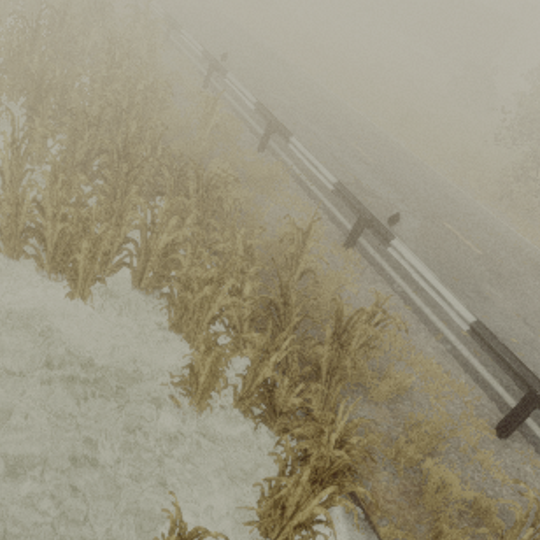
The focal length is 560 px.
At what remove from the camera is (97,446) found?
6.21 meters

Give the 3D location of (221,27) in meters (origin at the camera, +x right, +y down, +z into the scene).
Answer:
(-2.72, -12.13, 30.34)

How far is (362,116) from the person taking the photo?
2456 centimetres

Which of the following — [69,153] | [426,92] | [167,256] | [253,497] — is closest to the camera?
[253,497]

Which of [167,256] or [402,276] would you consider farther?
[402,276]

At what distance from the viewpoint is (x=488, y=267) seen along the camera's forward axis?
1419cm

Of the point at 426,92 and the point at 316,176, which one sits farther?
the point at 426,92

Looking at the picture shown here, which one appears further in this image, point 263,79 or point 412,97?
point 412,97

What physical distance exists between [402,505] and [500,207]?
620 inches

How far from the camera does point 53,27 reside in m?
15.3

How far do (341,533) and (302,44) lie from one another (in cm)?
3170

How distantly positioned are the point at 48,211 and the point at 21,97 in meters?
7.95

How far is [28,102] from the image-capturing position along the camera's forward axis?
36.0ft

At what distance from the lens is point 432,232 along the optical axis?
14.9 m

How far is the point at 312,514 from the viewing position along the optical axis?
16.8 feet

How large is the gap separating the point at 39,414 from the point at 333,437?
343 centimetres

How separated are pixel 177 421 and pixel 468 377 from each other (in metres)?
5.27

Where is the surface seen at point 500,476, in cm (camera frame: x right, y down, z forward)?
(307, 284, 781)

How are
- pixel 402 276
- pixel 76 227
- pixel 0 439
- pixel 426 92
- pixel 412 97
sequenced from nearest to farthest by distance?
1. pixel 0 439
2. pixel 76 227
3. pixel 402 276
4. pixel 412 97
5. pixel 426 92

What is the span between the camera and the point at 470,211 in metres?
18.1
